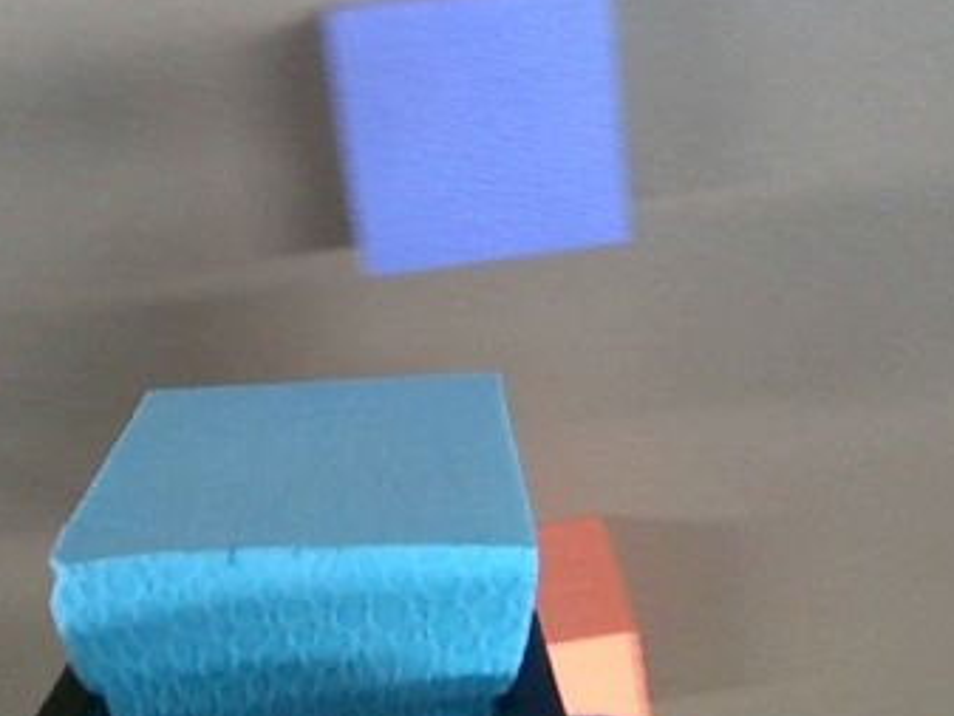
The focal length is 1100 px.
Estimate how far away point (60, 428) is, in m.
0.331
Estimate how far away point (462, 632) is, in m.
0.132
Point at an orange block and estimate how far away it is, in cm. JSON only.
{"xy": [587, 615], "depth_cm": 29.8}
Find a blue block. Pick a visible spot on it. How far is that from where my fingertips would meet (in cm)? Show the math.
Where the fingertips would meet: at (317, 663), depth ≈ 16.4 cm
Blue block: at (479, 91), depth ≈ 23.6 cm
Forward = object depth - fingertip depth = 23.6 - 16.4 = 7.2 cm
Right of the fingertips ≈ 3.0 cm
Down from the fingertips ≈ -9.7 cm
Distance = sqrt(forward^2 + right^2 + down^2) = sqrt(7.2^2 + 3.0^2 + (-9.7)^2) = 12.4 cm
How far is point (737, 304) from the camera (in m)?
0.317
